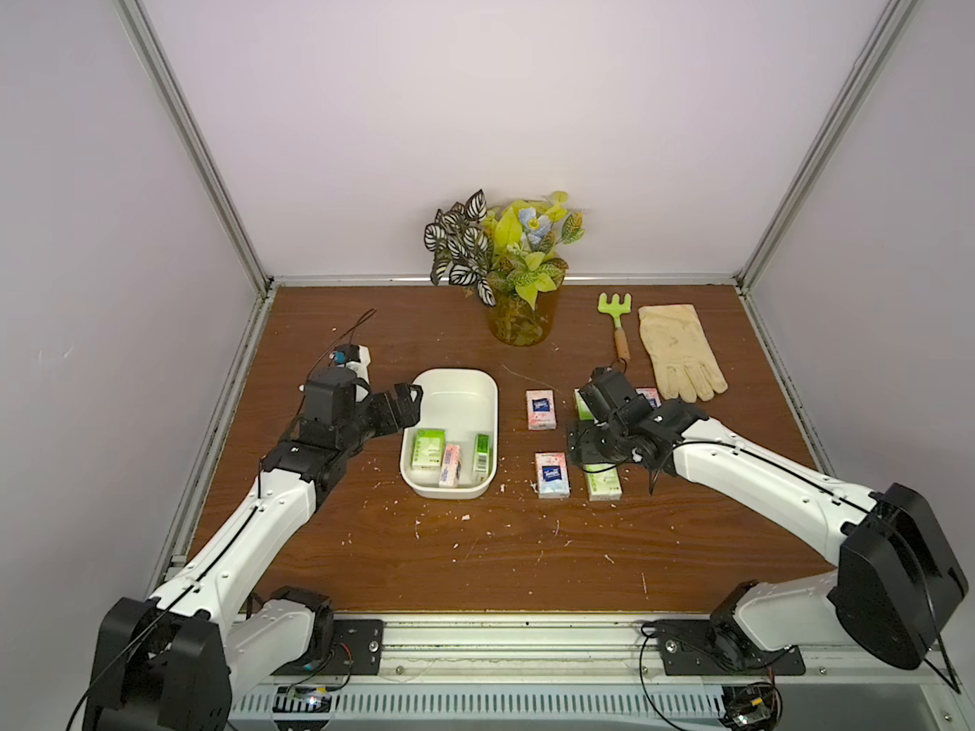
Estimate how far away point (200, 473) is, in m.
0.986
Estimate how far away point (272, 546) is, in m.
0.518
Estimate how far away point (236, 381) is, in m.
1.114
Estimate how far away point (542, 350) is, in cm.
111.0
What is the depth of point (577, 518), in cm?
87.3
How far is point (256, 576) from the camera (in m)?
0.495
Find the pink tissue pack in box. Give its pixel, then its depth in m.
(553, 478), 0.891 m
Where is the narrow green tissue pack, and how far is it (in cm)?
(482, 469), 87.0 cm
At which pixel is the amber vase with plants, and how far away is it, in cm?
(511, 250), 98.2 cm
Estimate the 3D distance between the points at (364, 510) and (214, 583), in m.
0.452
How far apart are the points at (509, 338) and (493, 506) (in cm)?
36.3
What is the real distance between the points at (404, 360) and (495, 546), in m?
0.426
